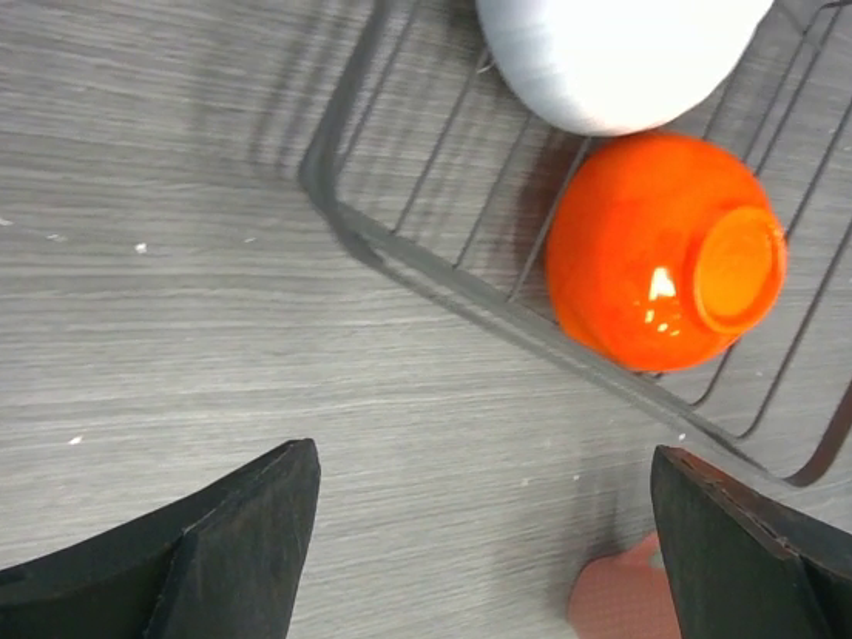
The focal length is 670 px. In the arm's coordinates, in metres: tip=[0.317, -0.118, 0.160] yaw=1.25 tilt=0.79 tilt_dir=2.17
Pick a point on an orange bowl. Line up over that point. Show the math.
Orange bowl: pixel (664, 261)
Going straight down, the gripper lands at: (298, 336)
Gap right in the image ≈ 0.124 m
Gap up in the image ≈ 0.030 m
Image right, in the arm's axes = (cos(yaw), sin(yaw)) = (cos(1.25), sin(1.25)) = (0.315, 0.949)
Image up, in the arm's axes = (-sin(yaw), cos(yaw)) = (-0.949, 0.315)
Move = gap right × image right + gap up × image up = 0.124 × (0.315, 0.949) + 0.030 × (-0.949, 0.315) = (0.011, 0.127) m
Goal = tip + move = (0.317, -0.118) + (0.011, 0.127) = (0.328, 0.009) m
Distance to move = √(0.011² + 0.127²) = 0.127 m
Lined up before moving (within 0.02 m)? 0.127 ≥ 0.02, so no
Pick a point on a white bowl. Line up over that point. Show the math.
White bowl: pixel (610, 62)
Going straight down, the gripper lands at: (298, 336)
Gap right in the image ≈ 0.091 m
Gap up in the image ≈ 0.099 m
Image right, in the arm's axes = (cos(yaw), sin(yaw)) = (cos(1.25), sin(1.25)) = (0.315, 0.949)
Image up, in the arm's axes = (-sin(yaw), cos(yaw)) = (-0.949, 0.315)
Move = gap right × image right + gap up × image up = 0.091 × (0.315, 0.949) + 0.099 × (-0.949, 0.315) = (-0.065, 0.118) m
Goal = tip + move = (0.317, -0.118) + (-0.065, 0.118) = (0.252, 0.000) m
Distance to move = √((-0.065)² + 0.118²) = 0.135 m
Lined up before moving (within 0.02 m)? 0.135 ≥ 0.02, so no
